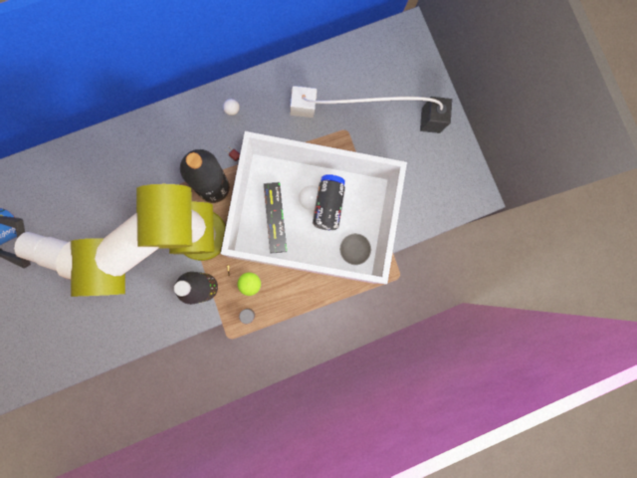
Relative to the camera, the box at <275, 217> sits at a depth of 5 ft.
Between the point at <580, 233> and the ball at <308, 197>, the one that lies farther from the camera is the point at <580, 233>.
Looking through the camera, the bowl at <355, 249> is about 5 ft away.
Judging by eye, the point at <450, 65> is 5 ft from the camera.
The camera is separated from the jar at <328, 202> by 4 ft.
